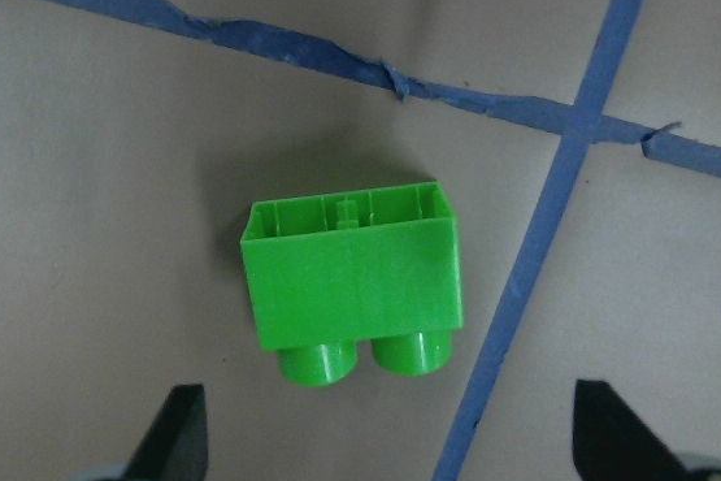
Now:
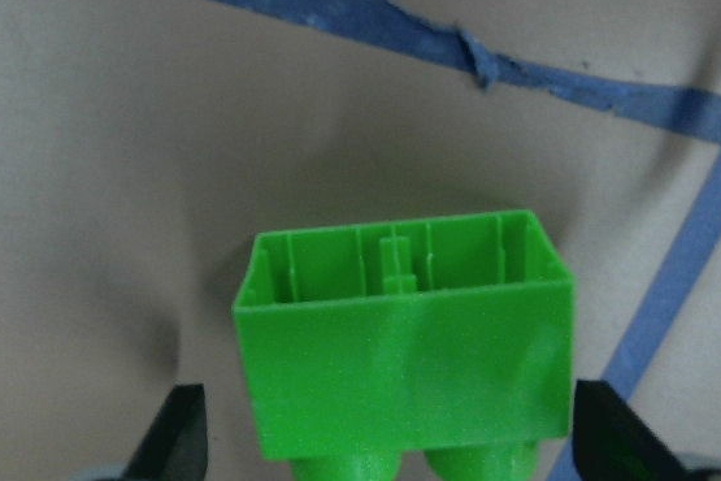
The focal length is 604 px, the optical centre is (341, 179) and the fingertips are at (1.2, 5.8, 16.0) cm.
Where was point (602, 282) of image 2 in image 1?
[492, 232]
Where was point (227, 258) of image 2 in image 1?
[232, 221]
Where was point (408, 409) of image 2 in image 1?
[357, 308]
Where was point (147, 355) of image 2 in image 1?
[175, 292]
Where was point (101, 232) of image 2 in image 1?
[144, 205]
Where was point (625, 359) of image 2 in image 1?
[514, 289]
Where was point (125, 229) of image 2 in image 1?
[160, 202]
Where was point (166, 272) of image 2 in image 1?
[189, 232]
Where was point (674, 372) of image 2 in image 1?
[550, 299]
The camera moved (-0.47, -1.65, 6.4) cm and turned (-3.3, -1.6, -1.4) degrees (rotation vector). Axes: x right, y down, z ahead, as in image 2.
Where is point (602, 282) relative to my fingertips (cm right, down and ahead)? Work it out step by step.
In image 1: (492, 232)
Lens distortion: small
Without the rotation = (492, 232) rotated by (3.3, 1.6, 1.4) degrees = (509, 201)
Parallax in x = 509 - 602 = -93 px
Pixels from centre = 509 - 341 = 168 px
Depth = (focal length × move right - pixels from centre × move ahead) / parallax = (604 × (-0.47) - 168 × 6.4) / (-93) = (-283.88 - 1075.2) / (-93) = -1359.08 / (-93) = 14.6 cm
Right of the camera = (x - centre x) × depth / focal length = (602 - 341) × 14.6 / 604 = 6.3 cm
Down from the camera = (y - centre y) × depth / focal length = (282 - 179) × 14.6 / 604 = 2.5 cm
Offset = (right, down, depth) - fingertips = (6.3, 2.5, 14.6) - (1.2, 5.8, 16.0) = (5.1, -3.3, -1.4) cm
Is that point where the fingertips would close? no
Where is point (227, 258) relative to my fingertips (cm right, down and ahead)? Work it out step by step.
In image 1: (232, 221)
Lens distortion: small
Without the rotation = (232, 221) rotated by (3.3, 1.6, 1.4) degrees = (249, 184)
Parallax in y = 184 - 258 = -74 px
Pixels from centre = 184 - 179 = 5 px
Depth = (focal length × move down - pixels from centre × move ahead) / parallax = (604 × (-1.65) - 5 × 6.4) / (-74) = (-996.6 - 32) / (-74) = -1028.6 / (-74) = 13.9 cm
Right of the camera = (x - centre x) × depth / focal length = (227 - 341) × 13.9 / 604 = -2.6 cm
Down from the camera = (y - centre y) × depth / focal length = (258 - 179) × 13.9 / 604 = 1.8 cm
Offset = (right, down, depth) - fingertips = (-2.6, 1.8, 13.9) - (1.2, 5.8, 16.0) = (-3.8, -4.0, -2.1) cm
Is that point where the fingertips would close? no
